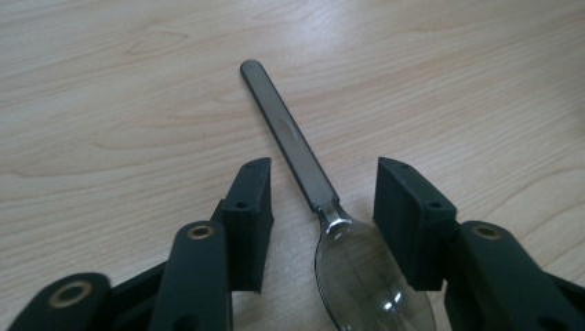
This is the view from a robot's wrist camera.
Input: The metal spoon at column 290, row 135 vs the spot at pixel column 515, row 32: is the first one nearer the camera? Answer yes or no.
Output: yes
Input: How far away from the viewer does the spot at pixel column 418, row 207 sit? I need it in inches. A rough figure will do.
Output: about 3 inches
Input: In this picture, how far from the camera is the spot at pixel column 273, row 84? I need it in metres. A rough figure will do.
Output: about 0.14 metres
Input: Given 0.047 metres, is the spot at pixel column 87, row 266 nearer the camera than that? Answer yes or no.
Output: no
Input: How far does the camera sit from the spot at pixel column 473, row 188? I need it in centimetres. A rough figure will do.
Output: about 12 centimetres
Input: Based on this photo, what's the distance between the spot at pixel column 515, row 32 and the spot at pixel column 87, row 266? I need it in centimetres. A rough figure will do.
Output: about 24 centimetres
